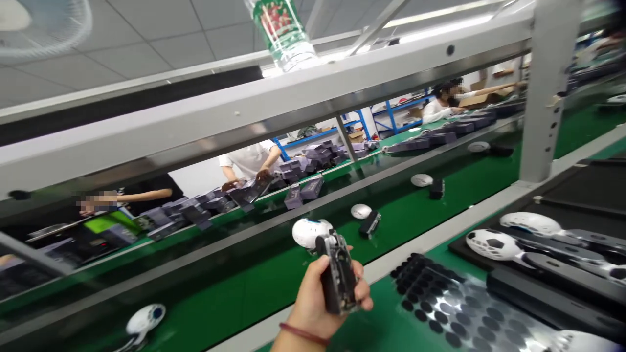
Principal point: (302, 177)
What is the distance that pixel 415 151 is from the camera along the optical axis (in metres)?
1.085

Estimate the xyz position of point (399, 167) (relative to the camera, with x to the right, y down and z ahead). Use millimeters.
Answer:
(539, -71, 855)

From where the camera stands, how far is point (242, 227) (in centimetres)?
108.5

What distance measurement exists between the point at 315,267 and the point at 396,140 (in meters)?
1.696

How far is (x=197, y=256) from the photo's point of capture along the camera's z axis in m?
0.619

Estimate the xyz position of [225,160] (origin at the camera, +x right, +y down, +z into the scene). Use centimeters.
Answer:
(-60.6, -17.0, 119.9)

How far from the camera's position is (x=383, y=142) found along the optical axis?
58.33 inches

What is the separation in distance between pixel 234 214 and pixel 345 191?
2.417ft

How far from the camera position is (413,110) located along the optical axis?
393.7cm

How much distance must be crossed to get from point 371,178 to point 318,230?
0.688m

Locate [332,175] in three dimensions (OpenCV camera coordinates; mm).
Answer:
(221, -17, 1150)

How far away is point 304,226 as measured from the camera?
262 millimetres

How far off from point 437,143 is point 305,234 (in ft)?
3.951

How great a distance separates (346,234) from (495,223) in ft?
1.070

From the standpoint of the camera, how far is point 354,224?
0.484 meters

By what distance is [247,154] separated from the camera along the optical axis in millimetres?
1204

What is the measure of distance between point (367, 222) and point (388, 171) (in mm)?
531

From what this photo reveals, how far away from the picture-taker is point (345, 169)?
4.227ft
